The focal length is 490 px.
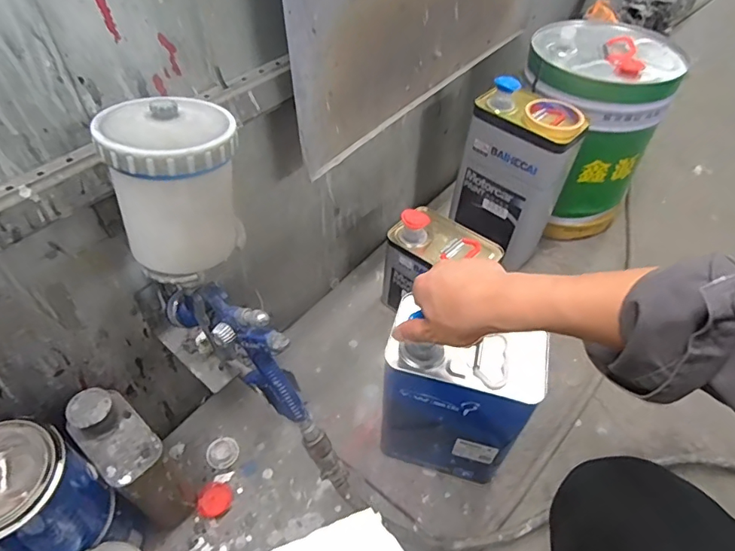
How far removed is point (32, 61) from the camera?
0.366m

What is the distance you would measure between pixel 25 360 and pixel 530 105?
2.477ft

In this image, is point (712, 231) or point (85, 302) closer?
point (85, 302)

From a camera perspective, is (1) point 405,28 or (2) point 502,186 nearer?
(1) point 405,28

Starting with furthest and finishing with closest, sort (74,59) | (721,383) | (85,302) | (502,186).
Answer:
1. (502,186)
2. (85,302)
3. (74,59)
4. (721,383)

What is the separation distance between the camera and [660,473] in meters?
0.393

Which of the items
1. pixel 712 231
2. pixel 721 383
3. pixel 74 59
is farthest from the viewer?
pixel 712 231

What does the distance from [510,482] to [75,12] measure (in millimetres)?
745

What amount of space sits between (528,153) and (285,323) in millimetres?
496

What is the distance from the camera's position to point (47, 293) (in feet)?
1.522

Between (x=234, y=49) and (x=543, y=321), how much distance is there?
0.407 m

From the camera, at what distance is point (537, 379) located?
0.509m

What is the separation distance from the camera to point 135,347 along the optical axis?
58.9 centimetres

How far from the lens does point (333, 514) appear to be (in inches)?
25.87

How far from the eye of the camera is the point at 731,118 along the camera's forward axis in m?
1.351

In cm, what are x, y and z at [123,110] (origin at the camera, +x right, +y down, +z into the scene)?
(-17.6, -11.9, 35.1)

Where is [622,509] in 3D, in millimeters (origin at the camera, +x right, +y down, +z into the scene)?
(192, 176, 366)

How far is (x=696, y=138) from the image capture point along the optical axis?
1293mm

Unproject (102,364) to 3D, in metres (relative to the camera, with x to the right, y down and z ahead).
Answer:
(-0.307, 0.103, 0.562)

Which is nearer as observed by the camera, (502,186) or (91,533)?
(91,533)

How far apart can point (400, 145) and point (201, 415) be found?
22.66 inches

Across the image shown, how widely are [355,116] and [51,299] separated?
40.3 centimetres

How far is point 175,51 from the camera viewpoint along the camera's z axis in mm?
457
